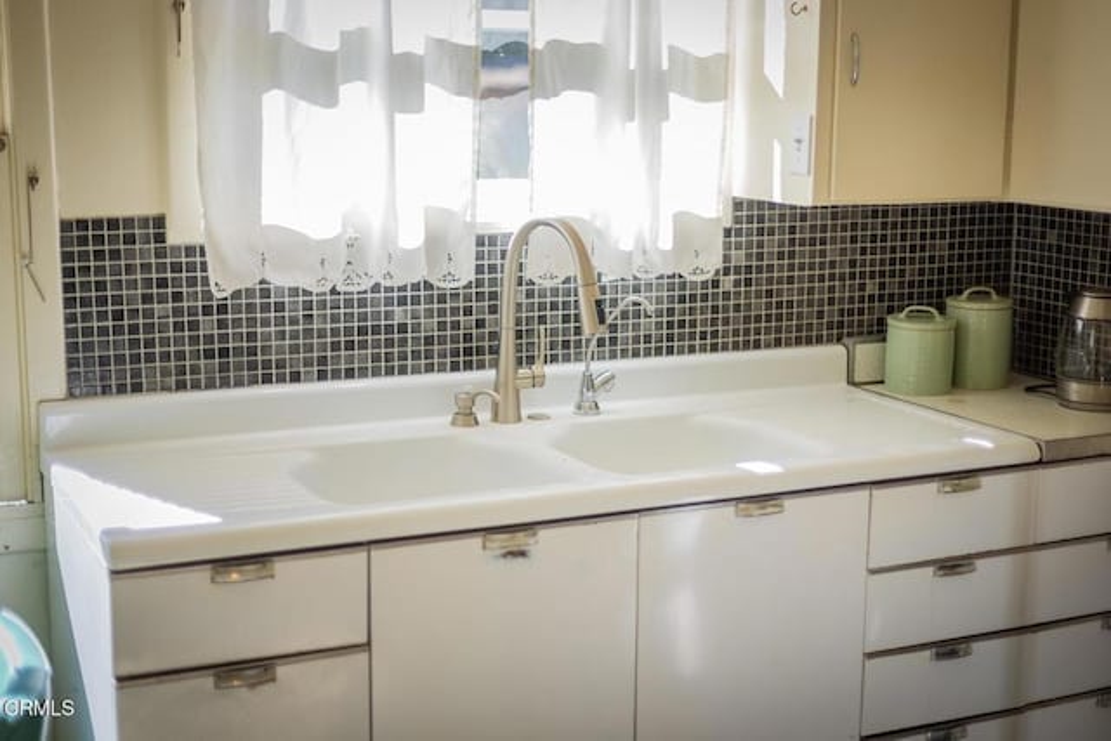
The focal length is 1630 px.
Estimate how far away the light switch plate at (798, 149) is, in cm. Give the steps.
Opposite edges: (800, 115), (798, 175)
Real size: about 12.3 cm
Size in pixels = sqrt((800 - 798)^2 + (175 - 115)^2) = 60 px
Distance from the camera = focal length * real size / size in pixels = 1630 * 12.3 / 60 = 334.1 cm
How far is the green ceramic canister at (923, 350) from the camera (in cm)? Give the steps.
Opposite edges: (919, 305), (919, 396)
Real size: about 20.1 cm
Size in pixels = 396 - 305 = 91 px
Distance from the camera = focal length * real size / size in pixels = 1630 * 20.1 / 91 = 360.0 cm
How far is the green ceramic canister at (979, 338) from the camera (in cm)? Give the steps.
Opposite edges: (979, 286), (979, 390)
Real size: about 23.5 cm
Size in pixels = 390 - 286 = 104 px
Distance from the camera = focal length * real size / size in pixels = 1630 * 23.5 / 104 = 368.3 cm
